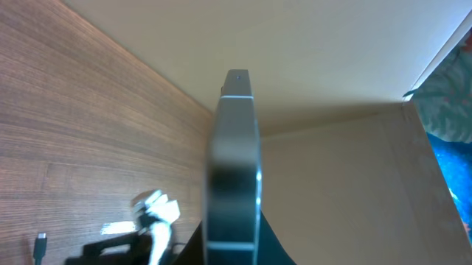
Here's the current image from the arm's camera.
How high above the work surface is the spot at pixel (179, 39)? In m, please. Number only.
0.122
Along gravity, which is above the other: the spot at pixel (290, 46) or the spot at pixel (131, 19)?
spot at pixel (290, 46)
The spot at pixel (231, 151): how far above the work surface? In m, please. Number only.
0.349
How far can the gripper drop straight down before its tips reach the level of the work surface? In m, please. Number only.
0.332
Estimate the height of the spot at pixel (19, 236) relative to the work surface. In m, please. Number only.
0.000
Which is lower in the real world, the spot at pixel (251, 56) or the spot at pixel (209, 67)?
spot at pixel (209, 67)
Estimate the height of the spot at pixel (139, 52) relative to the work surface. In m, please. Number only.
0.016
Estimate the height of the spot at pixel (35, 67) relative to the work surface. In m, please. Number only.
0.000
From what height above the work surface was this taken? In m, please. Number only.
0.371
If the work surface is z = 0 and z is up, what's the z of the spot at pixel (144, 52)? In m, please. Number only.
0.027
